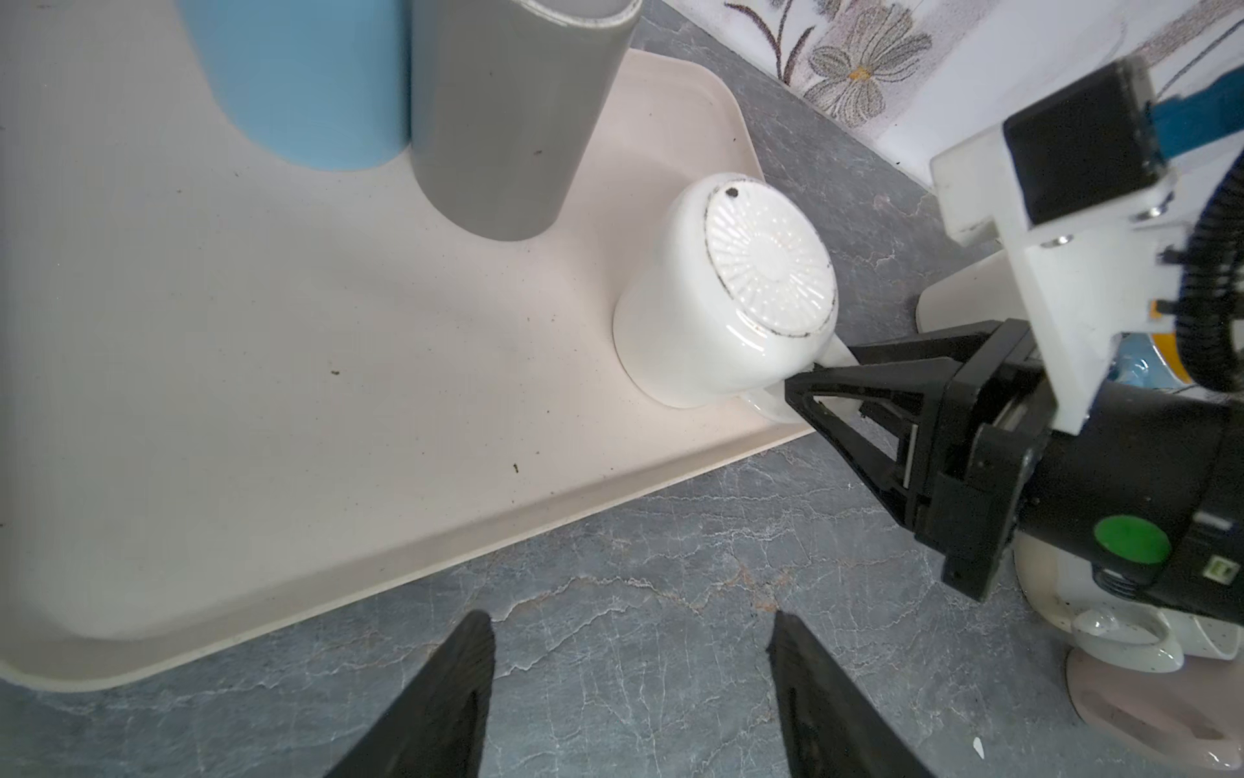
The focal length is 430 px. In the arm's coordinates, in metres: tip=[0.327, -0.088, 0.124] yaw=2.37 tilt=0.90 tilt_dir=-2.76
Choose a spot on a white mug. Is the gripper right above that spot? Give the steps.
White mug: pixel (727, 312)
Spot straight below the gripper: (513, 591)
Error right in the image ≈ 0.060 m
Error up in the image ≈ 0.102 m
Image right, in the arm's axes = (cos(yaw), sin(yaw)) = (cos(2.37), sin(2.37)) = (-0.717, 0.697)
Image up, in the arm's axes = (-sin(yaw), cos(yaw)) = (-0.697, -0.717)
Move = error right × image right + error up × image up = 0.060 × (-0.717, 0.697) + 0.102 × (-0.697, -0.717) = (-0.114, -0.031) m
Goal = tip + move = (0.327, -0.088) + (-0.114, -0.031) = (0.213, -0.119) m
Distance to move = √((-0.114)² + (-0.031)²) = 0.118 m
Lined up (within 0.02 m)? 0.118 ≥ 0.02, so no
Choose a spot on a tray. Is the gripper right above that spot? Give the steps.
Tray: pixel (321, 393)
Spot straight below the gripper: (513, 591)
Error right in the image ≈ -0.085 m
Error up in the image ≈ 0.074 m
Image right, in the arm's axes = (cos(yaw), sin(yaw)) = (cos(2.37), sin(2.37)) = (-0.717, 0.697)
Image up, in the arm's axes = (-sin(yaw), cos(yaw)) = (-0.697, -0.717)
Move = error right × image right + error up × image up = -0.085 × (-0.717, 0.697) + 0.074 × (-0.697, -0.717) = (0.009, -0.112) m
Goal = tip + move = (0.327, -0.088) + (0.009, -0.112) = (0.336, -0.200) m
Distance to move = √(0.009² + (-0.112)²) = 0.112 m
Lined up (within 0.02 m)? 0.112 ≥ 0.02, so no
